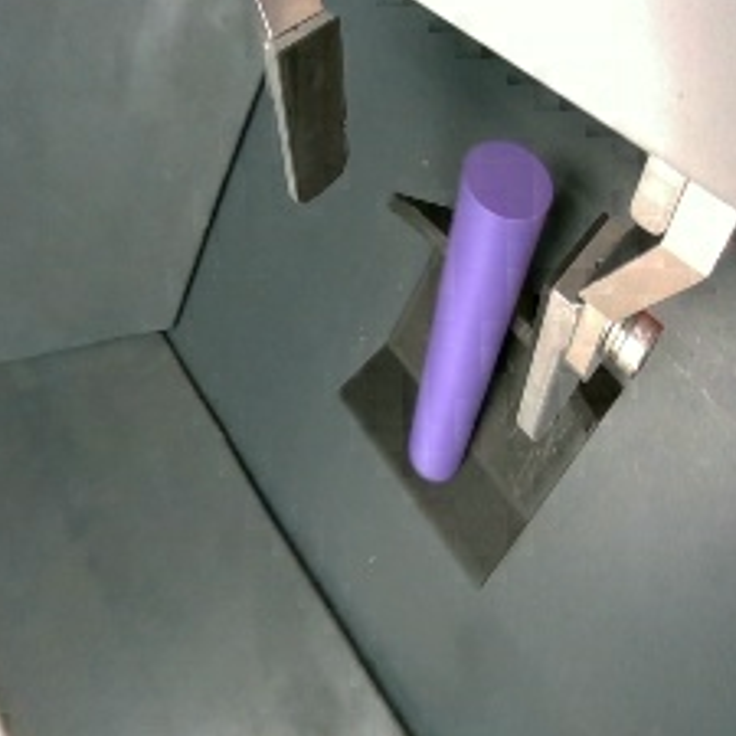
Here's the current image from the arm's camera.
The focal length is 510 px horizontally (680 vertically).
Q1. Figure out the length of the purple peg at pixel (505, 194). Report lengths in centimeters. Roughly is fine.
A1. ~15cm

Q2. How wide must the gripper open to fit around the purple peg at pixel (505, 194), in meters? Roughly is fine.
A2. ~0.03m

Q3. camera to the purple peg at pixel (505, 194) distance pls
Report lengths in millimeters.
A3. ~176mm

